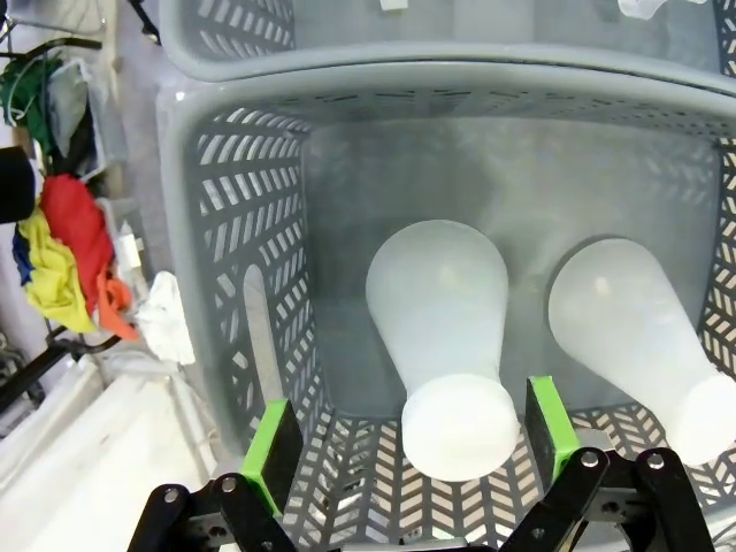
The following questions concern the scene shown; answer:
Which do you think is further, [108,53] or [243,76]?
[108,53]

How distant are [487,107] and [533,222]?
0.09 m

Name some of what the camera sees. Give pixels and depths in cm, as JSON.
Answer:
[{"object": "conical flask", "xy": [436, 311], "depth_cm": 17.5}]

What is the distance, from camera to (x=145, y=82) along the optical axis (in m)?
1.06

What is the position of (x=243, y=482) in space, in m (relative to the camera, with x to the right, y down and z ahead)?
(-0.032, 0.051, 0.094)

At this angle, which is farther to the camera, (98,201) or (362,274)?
(98,201)

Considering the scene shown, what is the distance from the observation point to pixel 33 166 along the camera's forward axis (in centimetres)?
101.5

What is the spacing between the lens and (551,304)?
241 mm

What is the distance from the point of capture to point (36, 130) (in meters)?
0.96

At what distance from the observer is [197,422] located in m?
1.46

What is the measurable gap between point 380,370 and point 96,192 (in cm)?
124.3

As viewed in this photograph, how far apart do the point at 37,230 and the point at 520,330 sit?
1.35m

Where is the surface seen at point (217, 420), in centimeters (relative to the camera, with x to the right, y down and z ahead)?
(-6.2, 5.6, 15.6)

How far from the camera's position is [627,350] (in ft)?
0.57

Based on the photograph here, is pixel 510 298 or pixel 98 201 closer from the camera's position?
pixel 510 298

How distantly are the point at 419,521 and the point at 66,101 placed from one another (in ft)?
4.48

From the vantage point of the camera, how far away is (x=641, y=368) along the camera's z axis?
16.2 cm

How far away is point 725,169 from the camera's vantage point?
20.1 cm
